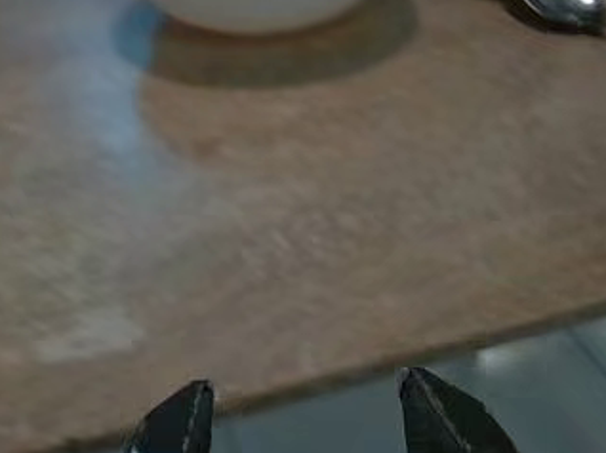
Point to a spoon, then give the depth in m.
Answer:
(566,0), 0.390 m

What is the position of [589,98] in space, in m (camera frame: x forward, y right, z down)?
(0.342, 0.117, -0.052)

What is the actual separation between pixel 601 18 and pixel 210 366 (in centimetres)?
27.0

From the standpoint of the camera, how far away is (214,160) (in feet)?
1.015

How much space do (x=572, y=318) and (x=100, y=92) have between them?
0.746 feet

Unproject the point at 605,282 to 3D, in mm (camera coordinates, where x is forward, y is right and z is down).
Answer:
(246, 91, 18)

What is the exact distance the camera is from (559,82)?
0.354 meters

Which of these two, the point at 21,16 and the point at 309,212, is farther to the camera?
the point at 21,16

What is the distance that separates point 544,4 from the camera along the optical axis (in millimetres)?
396

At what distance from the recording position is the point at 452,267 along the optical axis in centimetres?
25.3

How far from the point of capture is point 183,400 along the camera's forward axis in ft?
0.311

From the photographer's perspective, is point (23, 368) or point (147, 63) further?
point (147, 63)

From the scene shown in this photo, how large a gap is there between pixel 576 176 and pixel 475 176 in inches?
1.39

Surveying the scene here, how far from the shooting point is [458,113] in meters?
0.336

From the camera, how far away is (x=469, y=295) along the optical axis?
0.242 metres

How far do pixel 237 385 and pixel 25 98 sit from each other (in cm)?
20.9

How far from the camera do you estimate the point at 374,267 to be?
0.254 m

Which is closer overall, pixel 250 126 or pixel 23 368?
pixel 23 368
